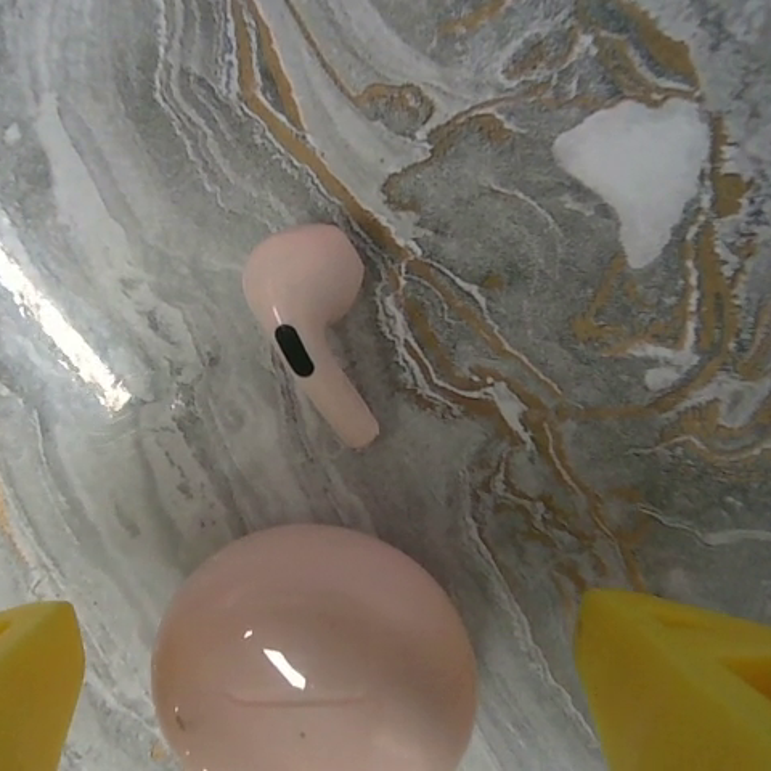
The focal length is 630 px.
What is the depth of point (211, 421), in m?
0.10
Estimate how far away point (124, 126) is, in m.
0.09
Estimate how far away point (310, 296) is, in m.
0.08
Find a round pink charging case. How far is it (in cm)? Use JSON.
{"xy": [314, 651], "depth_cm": 8.4}
